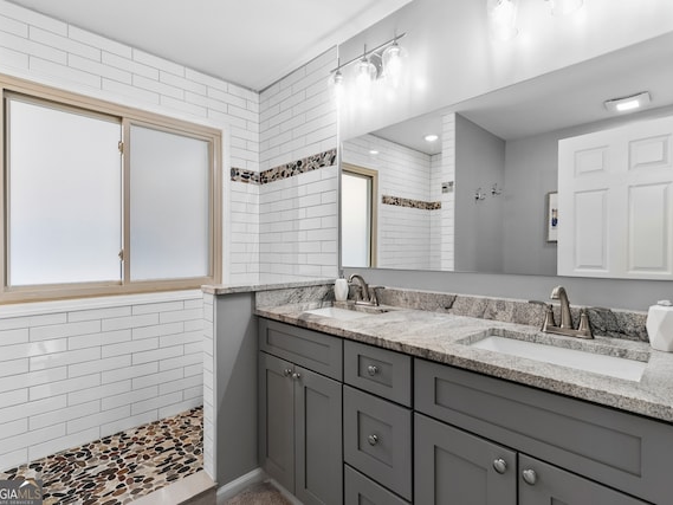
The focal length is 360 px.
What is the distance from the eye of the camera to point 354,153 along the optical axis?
239 centimetres

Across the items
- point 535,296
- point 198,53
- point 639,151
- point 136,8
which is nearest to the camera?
point 639,151

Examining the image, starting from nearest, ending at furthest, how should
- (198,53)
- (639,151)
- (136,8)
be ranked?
1. (639,151)
2. (136,8)
3. (198,53)

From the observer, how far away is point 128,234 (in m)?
2.60

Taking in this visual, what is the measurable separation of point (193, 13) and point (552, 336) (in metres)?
2.56

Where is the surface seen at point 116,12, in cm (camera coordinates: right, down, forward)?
(-131, -143, 220)

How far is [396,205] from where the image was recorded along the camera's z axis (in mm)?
2146

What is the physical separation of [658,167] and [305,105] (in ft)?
7.12

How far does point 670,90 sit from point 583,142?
28cm

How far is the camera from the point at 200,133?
116 inches

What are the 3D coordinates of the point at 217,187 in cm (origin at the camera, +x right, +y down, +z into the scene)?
(-98, -54, 303)

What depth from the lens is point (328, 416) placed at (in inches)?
62.0

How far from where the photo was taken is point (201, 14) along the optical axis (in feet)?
7.25

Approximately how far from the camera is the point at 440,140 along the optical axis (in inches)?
74.3

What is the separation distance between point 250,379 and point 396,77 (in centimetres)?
189

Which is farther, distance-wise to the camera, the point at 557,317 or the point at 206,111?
the point at 206,111

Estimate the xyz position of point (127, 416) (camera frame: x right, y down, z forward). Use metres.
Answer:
(-1.43, 1.13, 2.54)

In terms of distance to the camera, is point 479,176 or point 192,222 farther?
point 192,222

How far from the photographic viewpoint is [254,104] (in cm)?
323

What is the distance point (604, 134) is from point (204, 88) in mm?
2735

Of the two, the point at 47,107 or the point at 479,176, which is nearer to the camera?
the point at 479,176

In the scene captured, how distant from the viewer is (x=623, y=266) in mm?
1329

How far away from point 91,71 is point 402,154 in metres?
2.08
